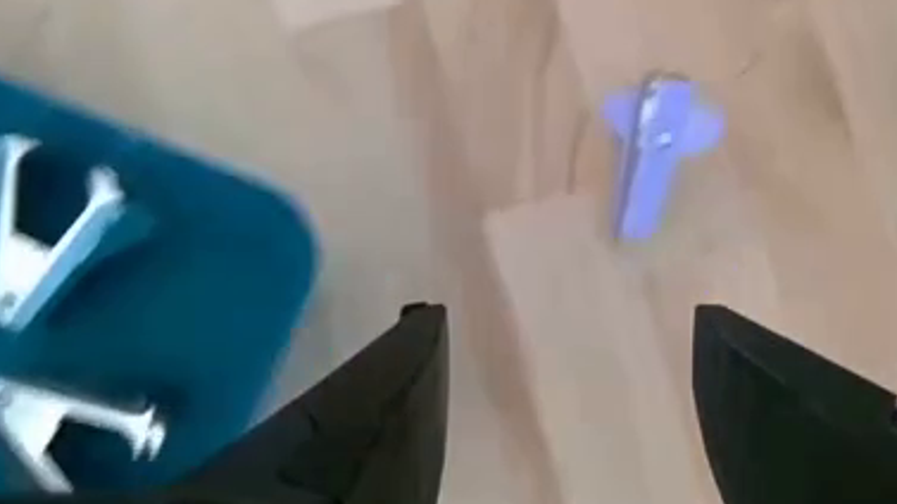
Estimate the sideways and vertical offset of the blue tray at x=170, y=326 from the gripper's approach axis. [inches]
left 4.6, down 2.4
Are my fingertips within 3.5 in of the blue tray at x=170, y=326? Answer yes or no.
no
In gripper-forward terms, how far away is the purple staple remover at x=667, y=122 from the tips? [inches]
5.2
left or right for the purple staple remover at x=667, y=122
right
